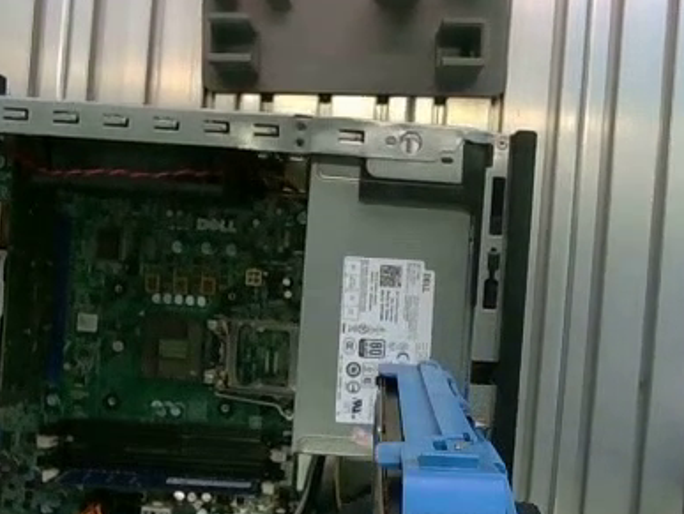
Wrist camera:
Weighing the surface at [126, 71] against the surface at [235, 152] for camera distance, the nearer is the surface at [235, 152].
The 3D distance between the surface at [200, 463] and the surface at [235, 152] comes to 9.1 inches.
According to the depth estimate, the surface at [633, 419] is 18.9 inches from the camera.
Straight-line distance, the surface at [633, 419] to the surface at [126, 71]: 16.9 inches.
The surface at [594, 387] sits 18.9 inches from the camera.
